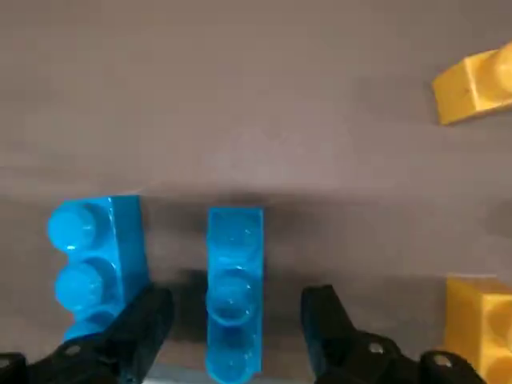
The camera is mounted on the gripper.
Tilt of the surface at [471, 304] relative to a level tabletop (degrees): 88 degrees
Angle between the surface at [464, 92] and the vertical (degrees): 2 degrees
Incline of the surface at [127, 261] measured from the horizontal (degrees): 89 degrees
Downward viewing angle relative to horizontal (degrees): 88 degrees
